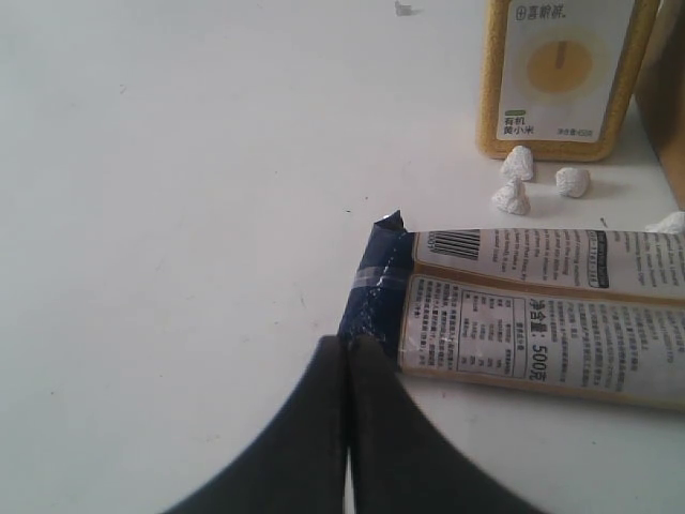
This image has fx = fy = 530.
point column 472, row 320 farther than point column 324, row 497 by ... 16 centimetres
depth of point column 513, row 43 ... 28 centimetres
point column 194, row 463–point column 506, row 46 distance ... 25 centimetres
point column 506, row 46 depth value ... 28 centimetres
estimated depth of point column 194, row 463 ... 22 centimetres
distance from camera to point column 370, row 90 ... 41 centimetres
